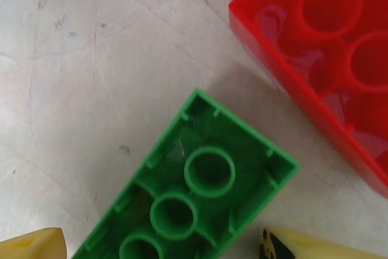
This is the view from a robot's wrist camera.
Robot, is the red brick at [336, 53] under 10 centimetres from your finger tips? Yes.
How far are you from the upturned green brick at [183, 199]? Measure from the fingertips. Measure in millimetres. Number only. 23
